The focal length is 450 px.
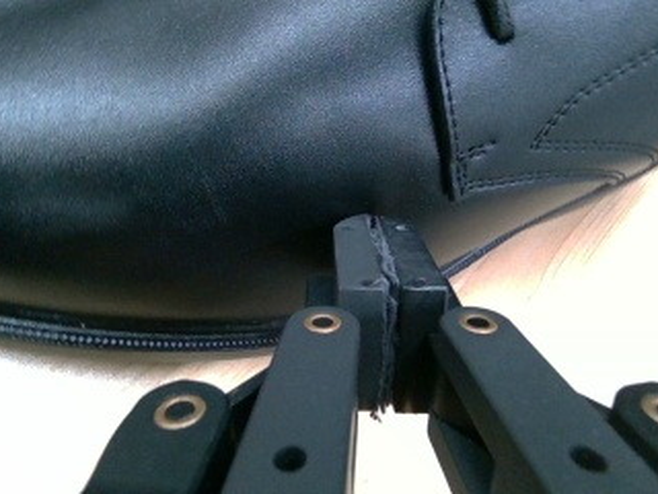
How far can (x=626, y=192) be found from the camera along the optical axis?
0.21 meters

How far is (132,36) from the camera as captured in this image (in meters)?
0.09

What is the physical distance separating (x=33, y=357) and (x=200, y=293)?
43 millimetres

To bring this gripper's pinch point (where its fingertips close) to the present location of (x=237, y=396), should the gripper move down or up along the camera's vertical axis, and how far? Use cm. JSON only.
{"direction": "down", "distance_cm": 2.1}

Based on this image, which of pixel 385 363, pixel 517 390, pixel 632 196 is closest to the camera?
pixel 517 390

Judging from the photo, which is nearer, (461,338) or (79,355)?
(461,338)

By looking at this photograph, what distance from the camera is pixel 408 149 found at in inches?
4.01

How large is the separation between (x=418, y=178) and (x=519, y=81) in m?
0.03

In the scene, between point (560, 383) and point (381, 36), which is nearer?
point (560, 383)

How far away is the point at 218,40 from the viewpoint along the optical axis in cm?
8.9

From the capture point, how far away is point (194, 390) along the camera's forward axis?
0.06 metres

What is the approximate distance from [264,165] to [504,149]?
6.1 cm

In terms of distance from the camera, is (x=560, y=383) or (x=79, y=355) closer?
(x=560, y=383)

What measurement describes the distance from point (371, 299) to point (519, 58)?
0.215 feet

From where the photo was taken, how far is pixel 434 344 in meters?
0.08

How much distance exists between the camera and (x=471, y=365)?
64mm

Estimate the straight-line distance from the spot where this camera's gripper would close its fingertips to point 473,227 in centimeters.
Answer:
4.4

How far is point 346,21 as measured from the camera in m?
0.09

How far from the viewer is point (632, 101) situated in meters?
0.12

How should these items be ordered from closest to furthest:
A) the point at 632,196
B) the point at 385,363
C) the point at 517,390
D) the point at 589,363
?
the point at 517,390, the point at 385,363, the point at 589,363, the point at 632,196

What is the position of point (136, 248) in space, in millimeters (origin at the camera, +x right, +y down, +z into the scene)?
(-42, 0, 97)

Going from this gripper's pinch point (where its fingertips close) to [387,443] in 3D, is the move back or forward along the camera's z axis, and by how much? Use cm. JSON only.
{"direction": "forward", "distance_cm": 1.9}

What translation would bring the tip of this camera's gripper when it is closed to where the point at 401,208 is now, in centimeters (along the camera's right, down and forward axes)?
(0.9, -1.2, 0.2)

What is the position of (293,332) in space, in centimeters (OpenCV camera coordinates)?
(-0.6, 1.4, 7.2)

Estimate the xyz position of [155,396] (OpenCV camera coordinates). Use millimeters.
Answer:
(-24, 21, 61)

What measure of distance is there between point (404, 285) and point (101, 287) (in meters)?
0.07
